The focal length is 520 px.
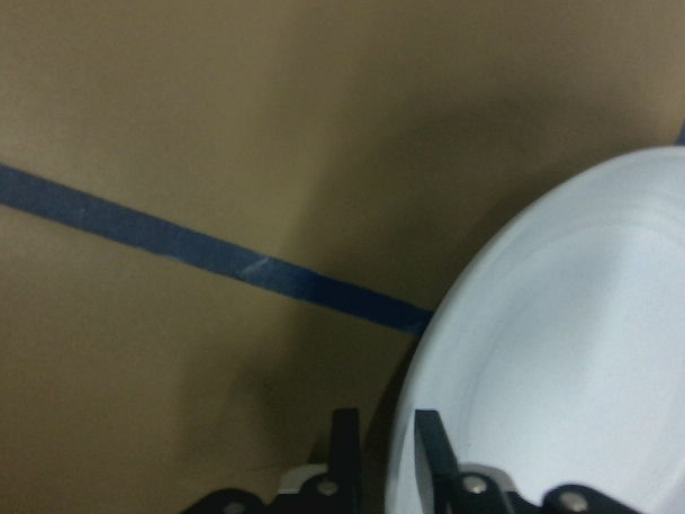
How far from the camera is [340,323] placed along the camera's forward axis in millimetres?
171

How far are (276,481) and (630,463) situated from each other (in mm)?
153

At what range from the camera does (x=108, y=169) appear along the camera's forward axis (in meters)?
0.141

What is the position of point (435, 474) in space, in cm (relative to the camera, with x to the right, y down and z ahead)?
(2.2, 5.1, 12.2)

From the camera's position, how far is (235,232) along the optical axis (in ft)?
0.509

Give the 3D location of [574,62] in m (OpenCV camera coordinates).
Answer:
(0.080, -0.067, 0.179)

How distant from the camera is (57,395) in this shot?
0.489 ft

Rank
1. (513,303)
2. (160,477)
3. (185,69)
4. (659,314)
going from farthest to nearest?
1. (659,314)
2. (513,303)
3. (160,477)
4. (185,69)

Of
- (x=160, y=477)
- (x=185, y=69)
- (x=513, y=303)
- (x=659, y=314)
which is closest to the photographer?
(x=185, y=69)

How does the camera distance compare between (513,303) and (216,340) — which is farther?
(513,303)

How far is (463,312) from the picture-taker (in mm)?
173

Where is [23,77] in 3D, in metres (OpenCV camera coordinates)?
(-0.080, -0.045, 0.131)

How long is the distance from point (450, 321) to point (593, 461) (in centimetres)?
10.3

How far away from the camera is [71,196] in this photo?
14.0 centimetres

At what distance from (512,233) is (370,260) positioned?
48mm

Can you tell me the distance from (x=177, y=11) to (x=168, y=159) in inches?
1.53

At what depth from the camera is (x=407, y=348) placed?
7.12 inches

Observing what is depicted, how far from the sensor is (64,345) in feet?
0.482

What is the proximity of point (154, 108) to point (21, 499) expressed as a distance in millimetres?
119

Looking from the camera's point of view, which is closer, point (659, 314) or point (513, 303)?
point (513, 303)

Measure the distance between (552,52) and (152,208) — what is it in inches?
5.48

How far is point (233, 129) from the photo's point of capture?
0.149 metres

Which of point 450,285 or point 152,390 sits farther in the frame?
point 450,285
